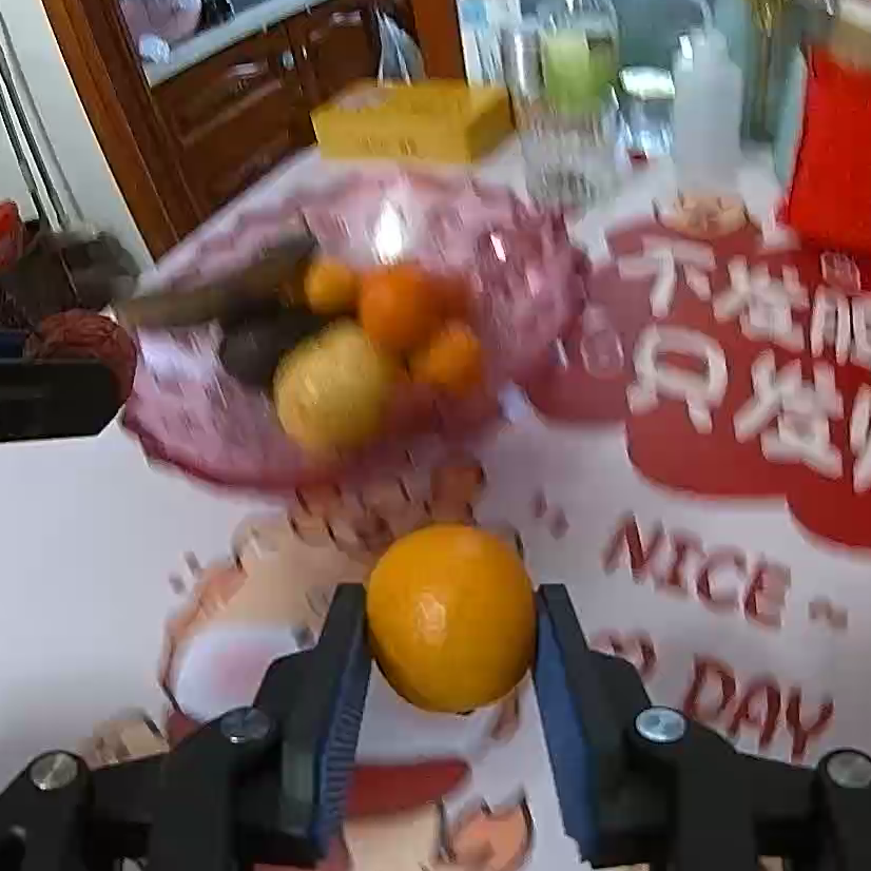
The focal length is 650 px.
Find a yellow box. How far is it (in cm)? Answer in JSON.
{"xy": [438, 119], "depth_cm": 54.5}
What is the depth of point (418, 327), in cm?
31.5
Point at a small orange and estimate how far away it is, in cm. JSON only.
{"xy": [449, 362], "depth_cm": 32.6}
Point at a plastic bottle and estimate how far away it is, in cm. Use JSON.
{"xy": [708, 76], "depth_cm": 44.3}
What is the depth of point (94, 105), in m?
1.00
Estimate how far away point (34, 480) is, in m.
0.39
